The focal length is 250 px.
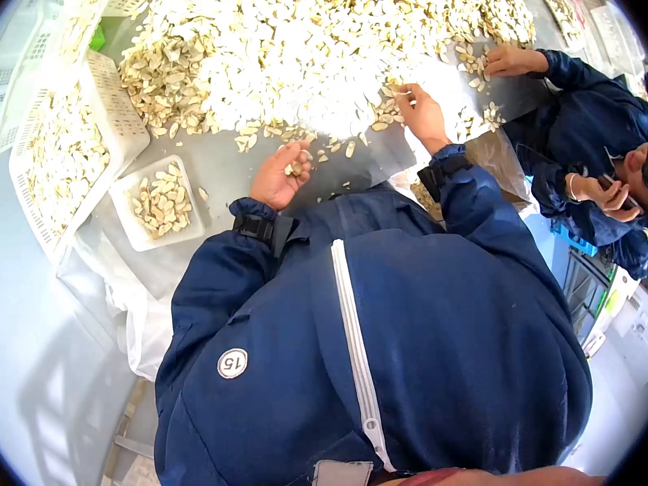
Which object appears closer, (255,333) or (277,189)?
(255,333)

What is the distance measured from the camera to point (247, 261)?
361 mm

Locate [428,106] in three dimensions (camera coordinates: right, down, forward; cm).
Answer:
(18.6, -23.5, 36.2)

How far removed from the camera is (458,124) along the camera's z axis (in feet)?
1.53

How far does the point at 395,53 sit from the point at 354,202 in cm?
33.9

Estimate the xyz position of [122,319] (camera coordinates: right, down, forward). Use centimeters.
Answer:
(-75.0, 30.0, 67.8)

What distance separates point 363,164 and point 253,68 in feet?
0.99

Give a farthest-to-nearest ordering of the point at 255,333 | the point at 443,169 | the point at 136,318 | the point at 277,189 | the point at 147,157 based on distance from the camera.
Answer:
the point at 136,318
the point at 147,157
the point at 277,189
the point at 443,169
the point at 255,333

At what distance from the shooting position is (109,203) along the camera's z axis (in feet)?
1.57

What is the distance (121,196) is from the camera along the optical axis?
0.48m

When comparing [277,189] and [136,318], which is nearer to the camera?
[277,189]

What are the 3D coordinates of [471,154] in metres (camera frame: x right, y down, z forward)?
(0.598, -0.347, 0.826)

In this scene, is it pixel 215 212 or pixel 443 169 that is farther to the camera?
pixel 215 212

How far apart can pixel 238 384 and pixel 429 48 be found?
643 millimetres

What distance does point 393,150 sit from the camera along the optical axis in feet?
1.64

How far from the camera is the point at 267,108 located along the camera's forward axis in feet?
1.44

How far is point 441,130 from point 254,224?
1.155 ft

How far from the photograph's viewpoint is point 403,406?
12.8cm

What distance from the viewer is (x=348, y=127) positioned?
1.548 feet

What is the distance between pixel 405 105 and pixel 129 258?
78.7 centimetres

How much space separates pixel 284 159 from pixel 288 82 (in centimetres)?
17.3

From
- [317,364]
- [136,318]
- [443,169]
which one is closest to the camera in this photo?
[317,364]

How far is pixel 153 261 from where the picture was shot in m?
0.57
